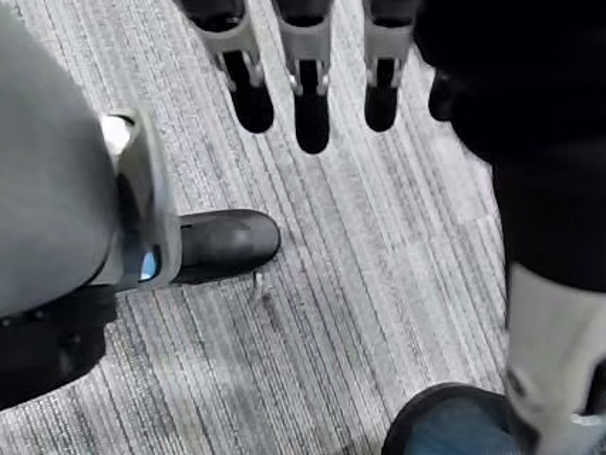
Seen from the camera, point (356, 199) lies at a depth of 48.0 cm.
Between point (400, 326) and point (14, 222), the one more in the foreground is point (14, 222).
The distance between the lens and point (450, 272) is 48.7 cm.
Point (124, 297) sits 42.3 cm from the camera.
In camera coordinates, point (350, 91) has a depth of 49.7 cm.
Point (124, 297) lies at a distance from point (350, 91) of about 32.2 cm.
